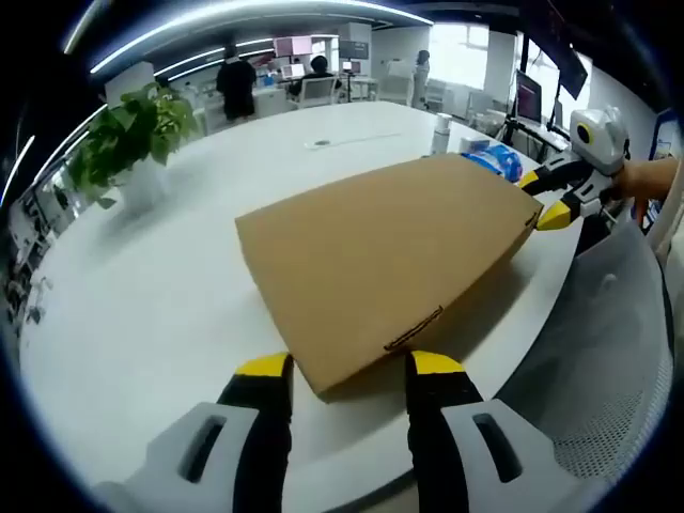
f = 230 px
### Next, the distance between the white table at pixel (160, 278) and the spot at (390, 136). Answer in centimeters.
64.8 centimeters.

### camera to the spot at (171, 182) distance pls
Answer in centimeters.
46.1 centimeters.

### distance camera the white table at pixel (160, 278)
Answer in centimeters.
23.9 centimeters.

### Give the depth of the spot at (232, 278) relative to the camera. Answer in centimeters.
24.4 centimeters.

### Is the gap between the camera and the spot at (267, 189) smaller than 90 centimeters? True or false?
True.

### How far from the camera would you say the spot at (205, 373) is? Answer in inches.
6.4 inches.

